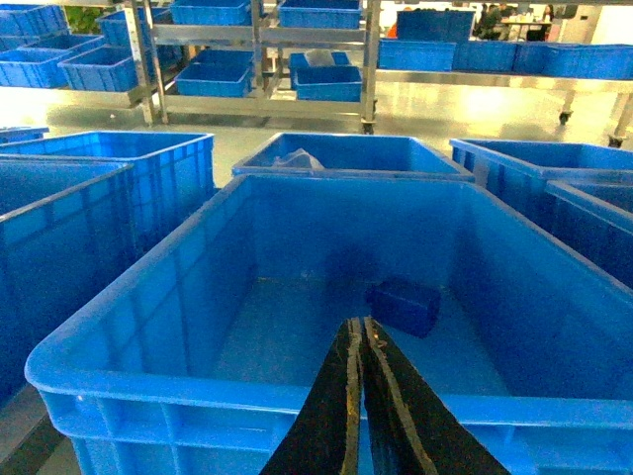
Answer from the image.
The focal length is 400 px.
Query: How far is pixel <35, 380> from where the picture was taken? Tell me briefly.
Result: 6.3 inches.
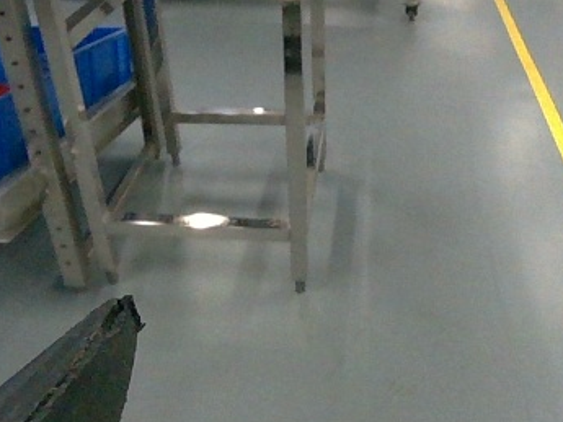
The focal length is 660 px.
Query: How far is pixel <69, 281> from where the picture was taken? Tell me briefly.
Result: 63.3 inches.
